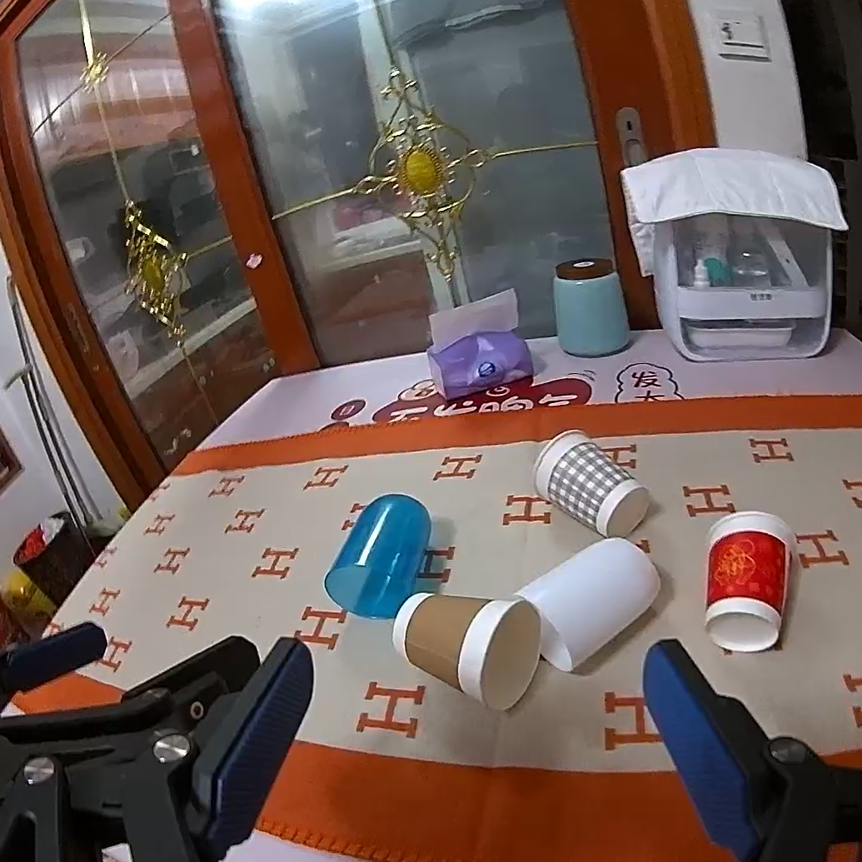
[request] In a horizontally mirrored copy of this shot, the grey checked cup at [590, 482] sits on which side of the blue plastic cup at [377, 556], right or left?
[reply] Left.
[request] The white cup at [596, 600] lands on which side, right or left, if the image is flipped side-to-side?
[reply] Left.
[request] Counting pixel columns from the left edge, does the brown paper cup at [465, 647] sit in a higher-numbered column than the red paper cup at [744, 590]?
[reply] No.
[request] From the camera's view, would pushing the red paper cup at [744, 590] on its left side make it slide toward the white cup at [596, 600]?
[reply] No.
